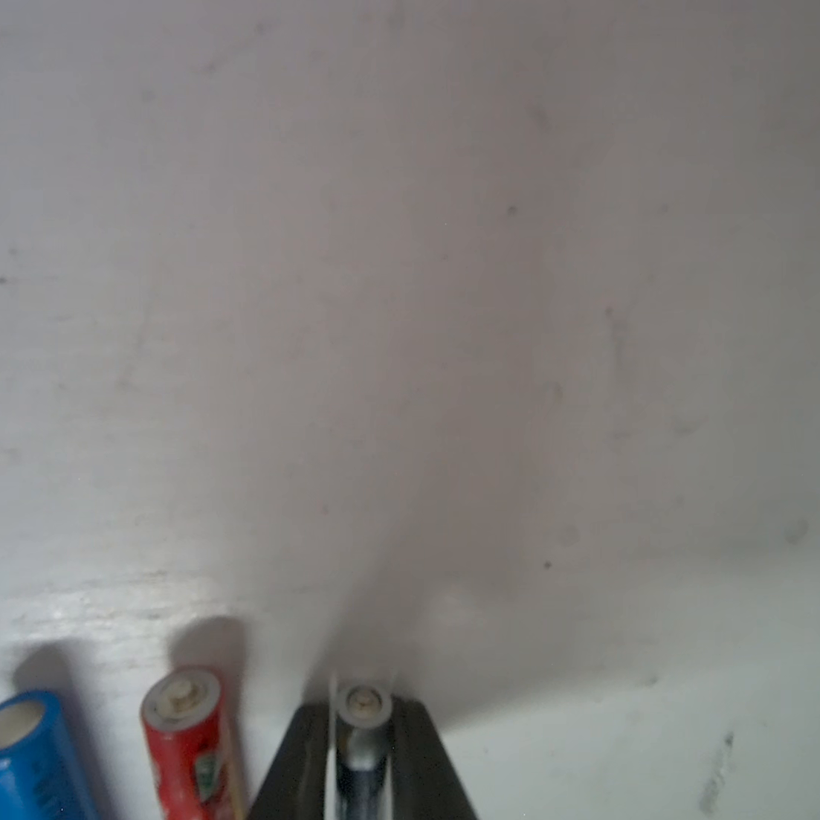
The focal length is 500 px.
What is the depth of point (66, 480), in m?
0.076
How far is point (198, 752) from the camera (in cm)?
7.9
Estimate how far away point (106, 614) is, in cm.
8.4
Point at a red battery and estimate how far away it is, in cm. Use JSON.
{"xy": [186, 720], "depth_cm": 7.8}
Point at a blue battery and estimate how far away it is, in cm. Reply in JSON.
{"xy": [18, 748], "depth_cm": 7.8}
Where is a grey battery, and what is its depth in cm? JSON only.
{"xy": [364, 701], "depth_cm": 8.5}
